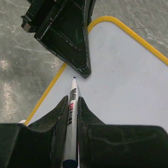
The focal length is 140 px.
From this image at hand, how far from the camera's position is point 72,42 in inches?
6.95

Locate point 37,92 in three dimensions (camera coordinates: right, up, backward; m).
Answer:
(-0.115, -0.021, -0.335)

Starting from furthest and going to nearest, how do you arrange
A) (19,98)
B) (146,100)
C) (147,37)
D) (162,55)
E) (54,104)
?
(147,37) → (19,98) → (54,104) → (146,100) → (162,55)

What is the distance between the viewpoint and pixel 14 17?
0.377m

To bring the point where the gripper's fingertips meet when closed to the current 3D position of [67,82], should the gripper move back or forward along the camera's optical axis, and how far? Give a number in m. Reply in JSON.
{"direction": "forward", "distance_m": 0.063}

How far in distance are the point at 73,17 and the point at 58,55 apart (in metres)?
0.050

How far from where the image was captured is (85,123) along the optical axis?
82 millimetres

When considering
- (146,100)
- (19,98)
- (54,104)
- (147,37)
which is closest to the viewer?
(146,100)

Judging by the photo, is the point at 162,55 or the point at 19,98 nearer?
the point at 162,55

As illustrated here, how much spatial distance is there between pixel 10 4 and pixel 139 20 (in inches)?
16.60

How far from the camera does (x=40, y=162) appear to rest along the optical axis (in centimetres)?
5.5

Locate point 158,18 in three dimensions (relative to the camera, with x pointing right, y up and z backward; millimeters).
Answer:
(276, 242, -516)

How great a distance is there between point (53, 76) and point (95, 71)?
0.186m

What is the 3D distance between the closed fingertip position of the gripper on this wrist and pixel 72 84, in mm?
33

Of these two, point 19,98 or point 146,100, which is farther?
point 19,98

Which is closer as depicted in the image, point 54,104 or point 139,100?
point 139,100

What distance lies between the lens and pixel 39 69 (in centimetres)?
35.3

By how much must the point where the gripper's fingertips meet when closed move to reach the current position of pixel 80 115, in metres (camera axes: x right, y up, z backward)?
(0.009, -0.004, 0.053)

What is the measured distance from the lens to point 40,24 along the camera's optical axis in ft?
0.538

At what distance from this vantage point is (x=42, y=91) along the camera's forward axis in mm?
339

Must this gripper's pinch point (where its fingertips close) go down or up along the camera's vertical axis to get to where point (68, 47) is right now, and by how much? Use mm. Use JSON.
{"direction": "up", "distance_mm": 66}

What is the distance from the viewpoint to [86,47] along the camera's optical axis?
6.92 inches

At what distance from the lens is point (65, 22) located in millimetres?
168

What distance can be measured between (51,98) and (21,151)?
0.194 meters

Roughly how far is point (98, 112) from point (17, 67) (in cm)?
24.3

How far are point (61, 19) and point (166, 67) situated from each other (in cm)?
14.2

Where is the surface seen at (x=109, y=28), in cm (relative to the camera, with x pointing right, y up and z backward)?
(3.2, 6.9, -17.2)
